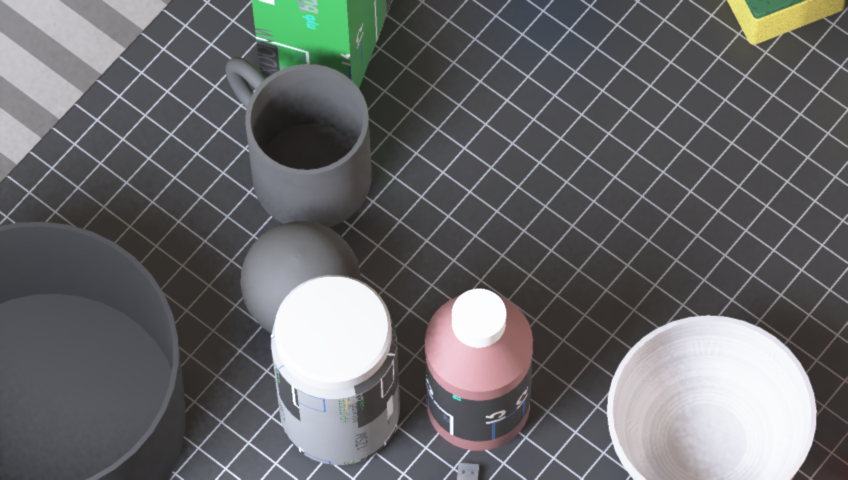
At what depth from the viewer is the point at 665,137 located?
2.24 meters

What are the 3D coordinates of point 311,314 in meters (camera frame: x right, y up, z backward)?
(-0.063, -0.042, -2.052)

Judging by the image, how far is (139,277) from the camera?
2114 mm

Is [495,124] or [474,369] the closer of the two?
[474,369]

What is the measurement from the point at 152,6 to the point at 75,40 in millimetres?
69

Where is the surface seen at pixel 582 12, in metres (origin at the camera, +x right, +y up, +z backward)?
(0.098, 0.141, -2.275)

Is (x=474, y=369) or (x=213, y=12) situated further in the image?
(x=213, y=12)

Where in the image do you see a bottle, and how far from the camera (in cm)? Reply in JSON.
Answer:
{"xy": [478, 370], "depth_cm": 206.4}

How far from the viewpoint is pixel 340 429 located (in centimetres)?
209.5

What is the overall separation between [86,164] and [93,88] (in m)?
0.05

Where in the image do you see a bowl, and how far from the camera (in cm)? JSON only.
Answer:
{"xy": [711, 404], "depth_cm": 216.1}

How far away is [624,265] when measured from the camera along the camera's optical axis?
2.20 m

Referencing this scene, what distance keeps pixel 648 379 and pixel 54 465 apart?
1.155 feet

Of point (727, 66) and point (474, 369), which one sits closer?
point (474, 369)

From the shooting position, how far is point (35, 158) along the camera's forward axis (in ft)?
7.34

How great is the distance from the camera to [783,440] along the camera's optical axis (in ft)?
7.02

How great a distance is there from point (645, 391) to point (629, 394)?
1.4 centimetres

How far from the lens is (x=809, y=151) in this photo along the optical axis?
2234 millimetres

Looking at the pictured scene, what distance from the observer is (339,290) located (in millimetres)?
2058
